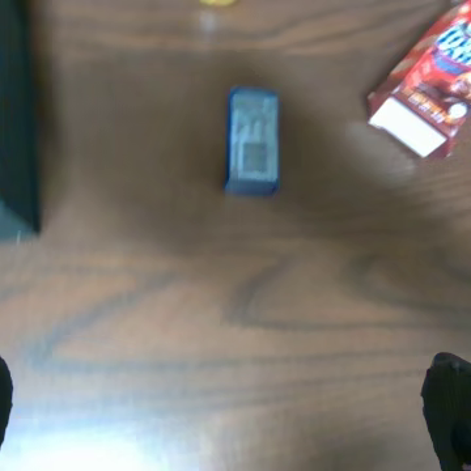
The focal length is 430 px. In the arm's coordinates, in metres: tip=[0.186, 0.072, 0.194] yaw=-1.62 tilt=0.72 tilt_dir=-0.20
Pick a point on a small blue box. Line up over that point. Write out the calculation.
Small blue box: pixel (253, 102)
Going straight down, the gripper lands at: (175, 365)
Offset right in the image ≈ 0.051 m
Offset up in the image ≈ 0.192 m
Image right, in the arm's axes = (cos(yaw), sin(yaw)) = (cos(-1.62), sin(-1.62)) = (-0.049, -0.999)
Image up, in the arm's axes = (-sin(yaw), cos(yaw)) = (0.999, -0.049)
Move = offset right * image right + offset up * image up = 0.051 * (-0.049, -0.999) + 0.192 * (0.999, -0.049) = (0.189, -0.060) m
Target = tip + move = (0.186, 0.072) + (0.189, -0.060) = (0.375, 0.012) m
Distance to move = sqrt(0.189^2 + (-0.060)^2) = 0.198 m
Already lined up (within 0.02 m)? 0.198 >= 0.02, so no
